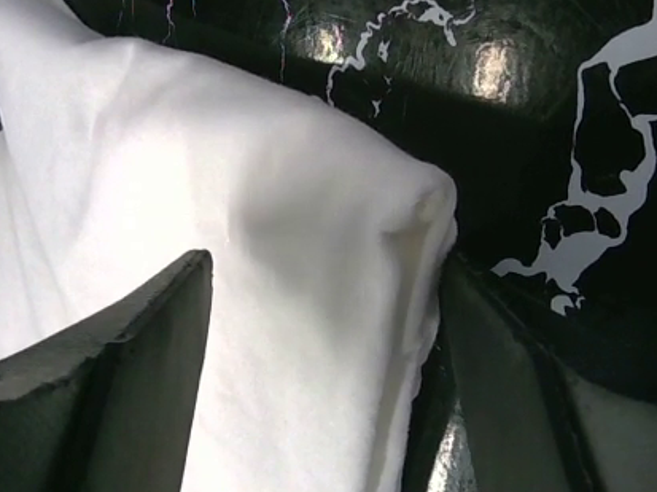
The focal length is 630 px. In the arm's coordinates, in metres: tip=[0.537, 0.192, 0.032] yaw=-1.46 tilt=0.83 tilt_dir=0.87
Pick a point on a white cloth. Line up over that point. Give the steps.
White cloth: at (140, 153)
Going straight down, the gripper lands at: (325, 266)
Error right in the image ≈ -0.055 m
Error up in the image ≈ 0.022 m
Image right, in the arm's axes = (cos(yaw), sin(yaw)) = (cos(-1.46), sin(-1.46)) = (0.111, -0.994)
Image up, in the arm's axes = (-sin(yaw), cos(yaw)) = (0.994, 0.111)
Move = error right * image right + error up * image up = -0.055 * (0.111, -0.994) + 0.022 * (0.994, 0.111) = (0.016, 0.057) m
Goal = tip + move = (0.537, 0.192) + (0.016, 0.057) = (0.553, 0.249) m
Distance to move = sqrt(0.016^2 + 0.057^2) = 0.059 m
Lined up already (within 0.02 m)? 0.059 >= 0.02, so no
